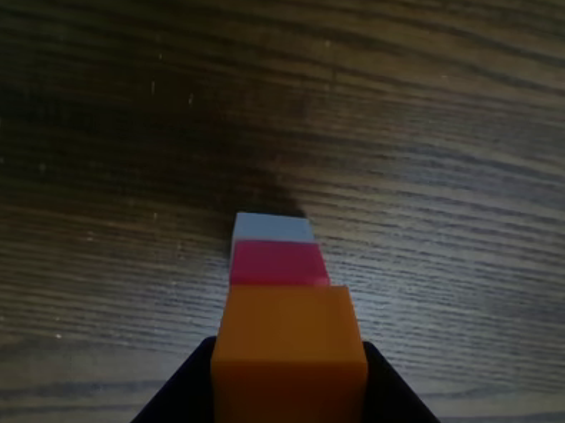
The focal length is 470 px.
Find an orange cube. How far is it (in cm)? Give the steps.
Pixel: (289, 365)
Opposite edges: (212, 369), (366, 369)
Size in the image = 366 - 212 = 154 px
Physical size ≈ 2.6 cm
Distance = focal length * physical size / size in the image = 470 * 2.6 / 154 = 7.9 cm
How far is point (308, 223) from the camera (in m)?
0.159
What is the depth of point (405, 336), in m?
0.181
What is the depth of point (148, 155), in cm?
16.1
